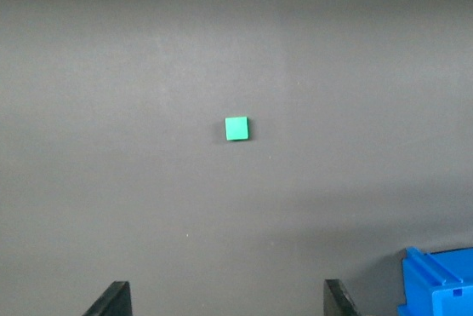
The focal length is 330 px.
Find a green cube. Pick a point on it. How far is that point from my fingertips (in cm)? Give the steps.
Where the fingertips would meet: pixel (228, 302), depth ~ 16.4 cm
Green cube: pixel (236, 124), depth ~ 56.6 cm
Forward = object depth - fingertip depth = 56.6 - 16.4 = 40.2 cm
Right of the fingertips ~ -1.2 cm
Down from the fingertips ~ -15.2 cm
Distance = sqrt(forward**2 + right**2 + down**2) = sqrt(40.2**2 + (-1.2)**2 + (-15.2)**2) = 43.0 cm
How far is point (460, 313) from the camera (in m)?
0.628
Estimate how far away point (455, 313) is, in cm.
62.8
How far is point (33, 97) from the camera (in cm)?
58.1
